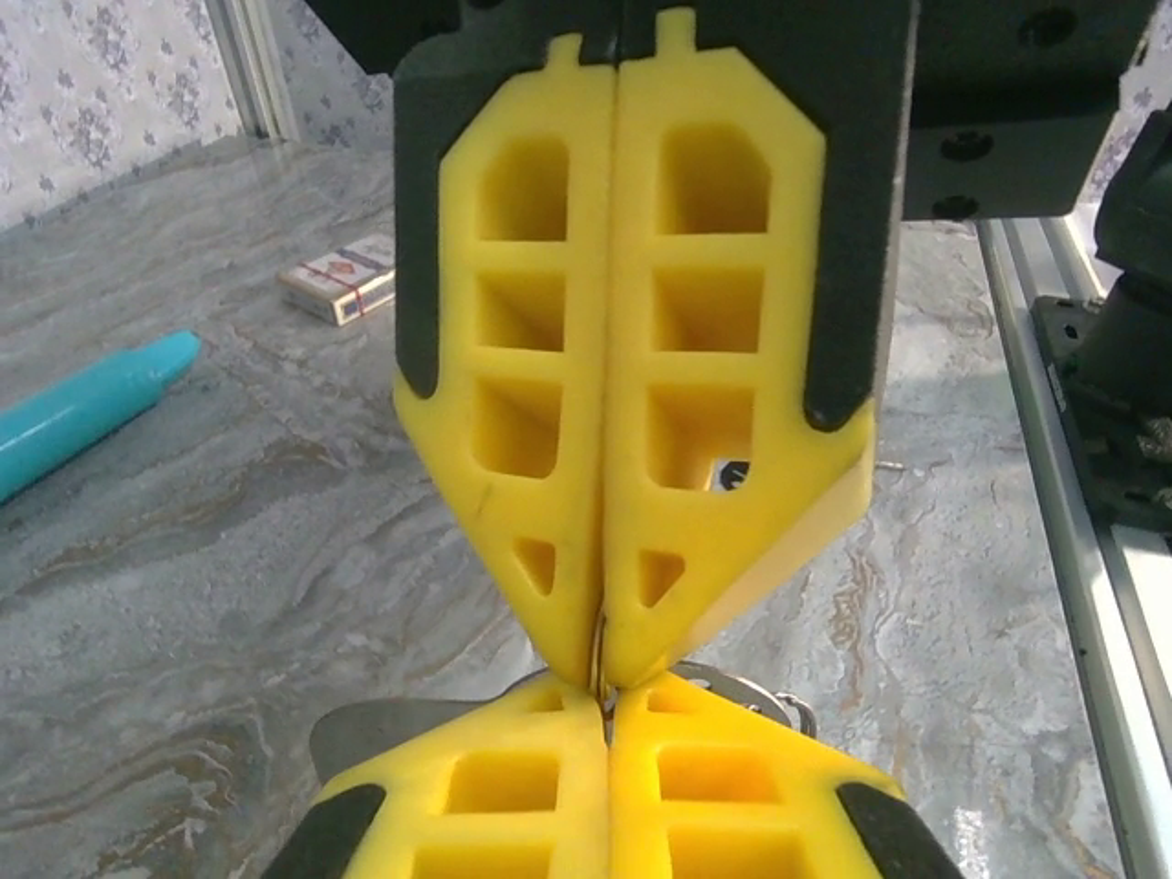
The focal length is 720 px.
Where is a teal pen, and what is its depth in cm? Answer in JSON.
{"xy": [59, 422], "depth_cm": 33.7}
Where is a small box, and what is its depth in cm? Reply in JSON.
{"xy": [348, 282], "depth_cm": 45.0}
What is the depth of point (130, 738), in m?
0.246
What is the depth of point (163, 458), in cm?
35.4
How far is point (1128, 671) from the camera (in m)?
0.268
